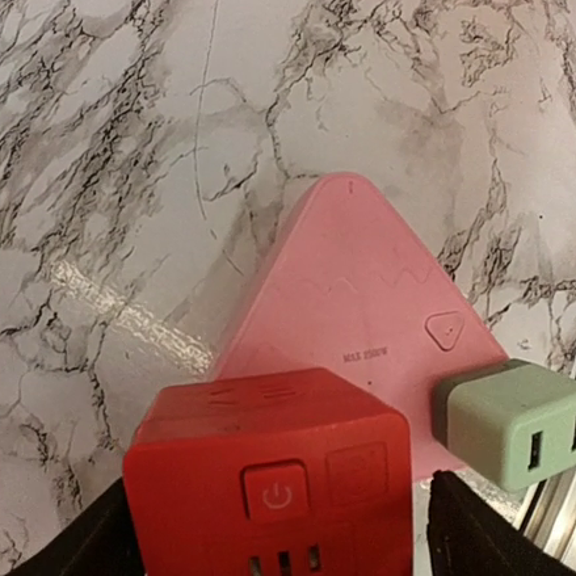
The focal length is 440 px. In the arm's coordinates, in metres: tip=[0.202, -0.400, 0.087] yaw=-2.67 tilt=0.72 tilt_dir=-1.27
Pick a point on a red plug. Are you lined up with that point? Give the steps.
Red plug: at (269, 474)
Spot straight below the gripper: (286, 500)
Gap right in the image ≈ -0.006 m
Gap up in the image ≈ 0.010 m
Image right, in the arm's axes = (cos(yaw), sin(yaw)) = (cos(-2.67), sin(-2.67)) = (-0.891, -0.454)
Image up, in the arm's axes = (-sin(yaw), cos(yaw)) = (0.454, -0.891)
Move = gap right · image right + gap up · image up = -0.006 · (-0.891, -0.454) + 0.010 · (0.454, -0.891) = (0.010, -0.006) m
Target = tip + move = (0.202, -0.400) + (0.010, -0.006) = (0.212, -0.406) m
Length of the move = √(0.010² + (-0.006)²) = 0.012 m
Lined up (within 0.02 m)? 0.012 < 0.02, so yes
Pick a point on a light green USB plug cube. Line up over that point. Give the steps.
Light green USB plug cube: at (520, 421)
Spot straight below the gripper: (286, 500)
Gap right in the image ≈ 0.063 m
Gap up in the image ≈ 0.014 m
Image right, in the arm's axes = (cos(yaw), sin(yaw)) = (cos(-2.67), sin(-2.67)) = (-0.891, -0.454)
Image up, in the arm's axes = (-sin(yaw), cos(yaw)) = (0.454, -0.891)
Move = gap right · image right + gap up · image up = 0.063 · (-0.891, -0.454) + 0.014 · (0.454, -0.891) = (-0.050, -0.041) m
Target = tip + move = (0.202, -0.400) + (-0.050, -0.041) = (0.152, -0.441) m
Length of the move = √((-0.050)² + (-0.041)²) = 0.065 m
Already lined up (within 0.02 m)? 0.065 ≥ 0.02, so no
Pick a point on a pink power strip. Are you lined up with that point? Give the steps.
Pink power strip: at (350, 299)
Spot straight below the gripper: (286, 500)
Gap right in the image ≈ 0.027 m
Gap up in the image ≈ 0.056 m
Image right, in the arm's axes = (cos(yaw), sin(yaw)) = (cos(-2.67), sin(-2.67)) = (-0.891, -0.454)
Image up, in the arm's axes = (-sin(yaw), cos(yaw)) = (0.454, -0.891)
Move = gap right · image right + gap up · image up = 0.027 · (-0.891, -0.454) + 0.056 · (0.454, -0.891) = (0.001, -0.062) m
Target = tip + move = (0.202, -0.400) + (0.001, -0.062) = (0.203, -0.462) m
Length of the move = √(0.001² + (-0.062)²) = 0.062 m
Lined up (within 0.02 m)? 0.062 ≥ 0.02, so no
